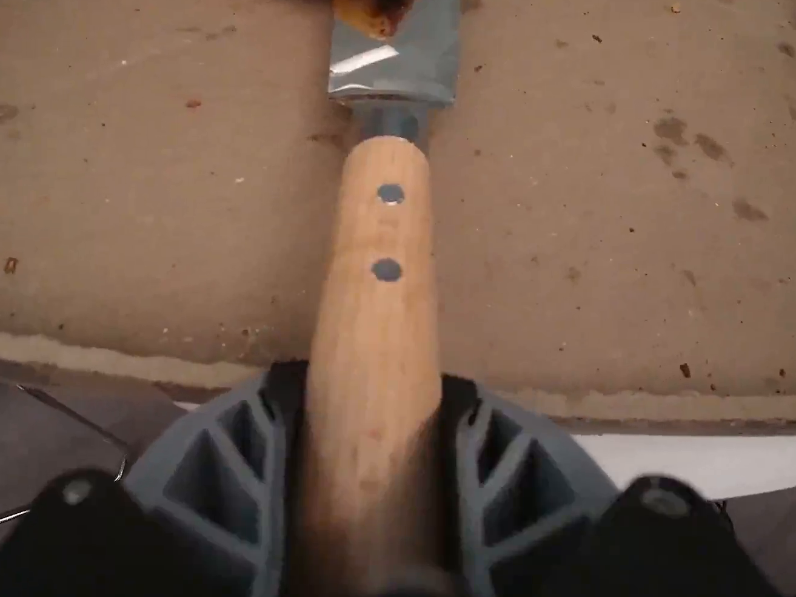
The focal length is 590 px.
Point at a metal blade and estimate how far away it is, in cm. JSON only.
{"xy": [411, 64], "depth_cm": 20.2}
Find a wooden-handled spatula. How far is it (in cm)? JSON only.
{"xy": [368, 515], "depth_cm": 8.8}
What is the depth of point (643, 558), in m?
0.06
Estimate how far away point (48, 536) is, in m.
0.07
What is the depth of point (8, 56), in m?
0.21
